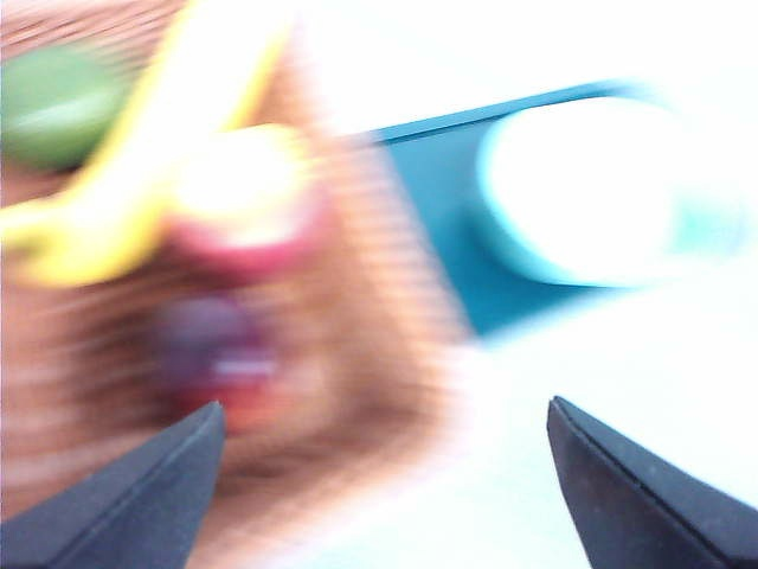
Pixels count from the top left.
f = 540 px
Moving straight along its axis, the tool tip reaches the level of the banana at 88,234 after 0.115 m.
The basket at 367,325 is located 0.150 m from the end effector's fingertips.
To face the green fruit at 64,95 head-on, the hand should translate 0.156 m left and 0.066 m up.
To face the banana at 88,234 head-on, the arm should shift in its camera frame up.
In the pointing direction, the distance still to close between the jaws and the green fruit at 64,95 is 0.169 m.
